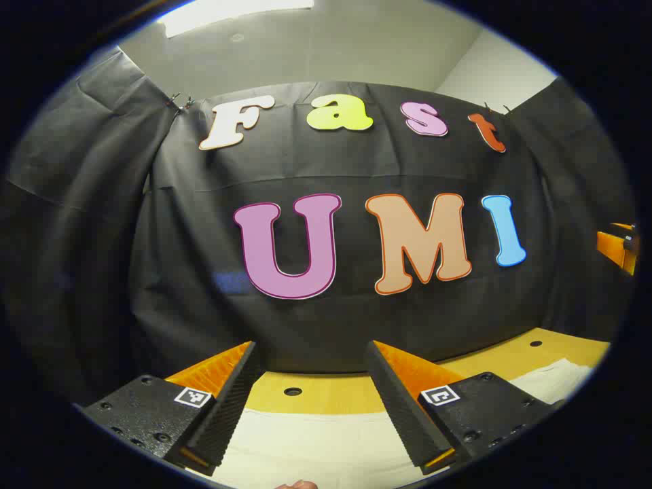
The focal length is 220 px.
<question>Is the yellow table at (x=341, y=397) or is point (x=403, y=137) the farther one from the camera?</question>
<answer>Point (x=403, y=137)</answer>
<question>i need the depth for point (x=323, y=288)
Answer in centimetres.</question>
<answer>Approx. 55.9 cm</answer>
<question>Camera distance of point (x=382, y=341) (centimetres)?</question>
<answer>Approx. 55.2 cm</answer>
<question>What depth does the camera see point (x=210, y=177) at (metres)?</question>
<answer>Approx. 0.580 m</answer>
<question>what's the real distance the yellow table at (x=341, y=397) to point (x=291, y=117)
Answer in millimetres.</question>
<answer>Approx. 988 mm</answer>
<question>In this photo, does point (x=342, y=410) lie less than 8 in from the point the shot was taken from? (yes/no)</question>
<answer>No</answer>
